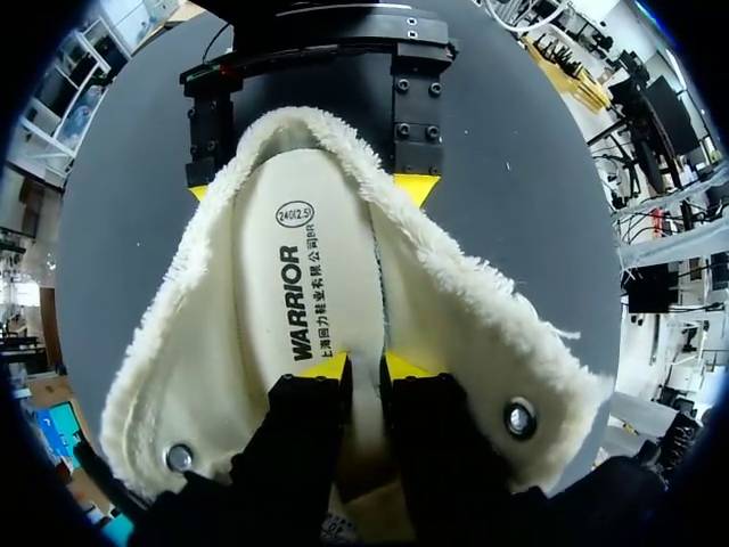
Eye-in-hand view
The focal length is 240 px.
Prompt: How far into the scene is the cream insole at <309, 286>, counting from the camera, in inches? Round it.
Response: Roughly 4 inches.

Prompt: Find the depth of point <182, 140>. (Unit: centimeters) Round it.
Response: 12 centimeters from the camera.

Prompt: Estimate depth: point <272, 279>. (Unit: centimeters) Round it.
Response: It's 10 centimeters away.

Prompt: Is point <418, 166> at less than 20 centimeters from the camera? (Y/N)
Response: Y

